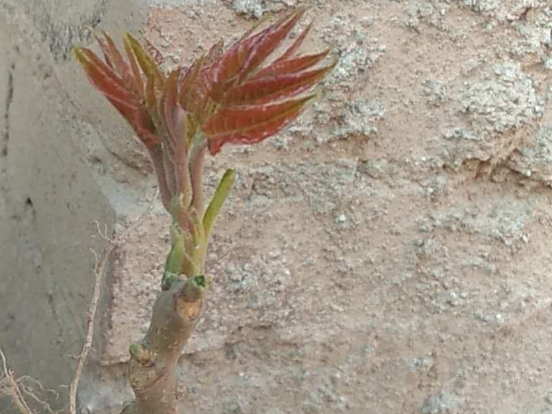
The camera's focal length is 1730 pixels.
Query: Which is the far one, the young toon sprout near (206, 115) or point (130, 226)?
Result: point (130, 226)
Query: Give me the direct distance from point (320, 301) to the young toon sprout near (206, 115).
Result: approximately 176 mm
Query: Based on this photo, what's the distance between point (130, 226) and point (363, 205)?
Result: approximately 77 mm
